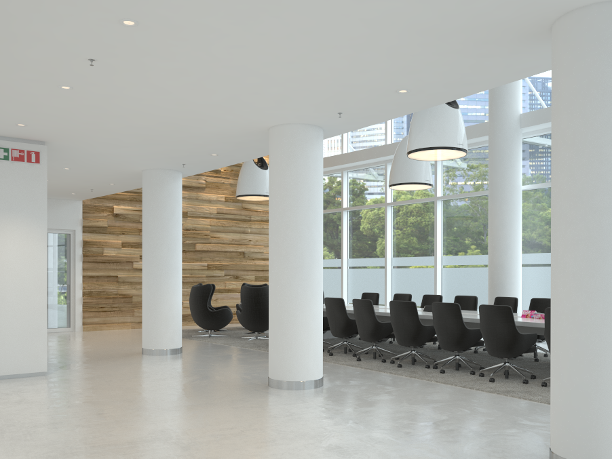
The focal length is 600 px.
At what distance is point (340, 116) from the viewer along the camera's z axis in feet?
22.3

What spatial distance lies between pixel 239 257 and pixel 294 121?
1008 centimetres

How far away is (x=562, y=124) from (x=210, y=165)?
654 cm

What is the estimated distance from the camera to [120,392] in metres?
6.72

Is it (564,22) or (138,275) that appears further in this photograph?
(138,275)

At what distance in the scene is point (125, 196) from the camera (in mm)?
14987

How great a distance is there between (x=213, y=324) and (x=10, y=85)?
25.2ft

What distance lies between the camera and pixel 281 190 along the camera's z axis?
709 cm

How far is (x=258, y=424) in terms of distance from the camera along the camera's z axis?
17.2ft

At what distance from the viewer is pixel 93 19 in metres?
4.31

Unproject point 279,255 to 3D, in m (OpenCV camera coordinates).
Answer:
(-0.31, 0.30, 7.05)

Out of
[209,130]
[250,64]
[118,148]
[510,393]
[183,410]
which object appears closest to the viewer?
[250,64]

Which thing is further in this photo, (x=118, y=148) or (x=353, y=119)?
(x=118, y=148)

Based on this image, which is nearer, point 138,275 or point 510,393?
point 510,393

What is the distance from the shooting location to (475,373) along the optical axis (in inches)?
309

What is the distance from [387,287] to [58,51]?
37.8 feet

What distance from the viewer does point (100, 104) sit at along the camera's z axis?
6396 millimetres

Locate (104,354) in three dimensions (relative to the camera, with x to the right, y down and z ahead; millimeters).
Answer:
(-3401, 2104, 10062)

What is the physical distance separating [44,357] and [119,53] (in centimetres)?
470

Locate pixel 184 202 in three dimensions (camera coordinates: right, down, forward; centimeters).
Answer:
(-317, -70, 1592)

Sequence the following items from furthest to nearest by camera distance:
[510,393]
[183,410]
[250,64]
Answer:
[510,393] > [183,410] > [250,64]

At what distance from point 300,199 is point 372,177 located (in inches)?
367

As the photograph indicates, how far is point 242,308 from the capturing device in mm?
12186
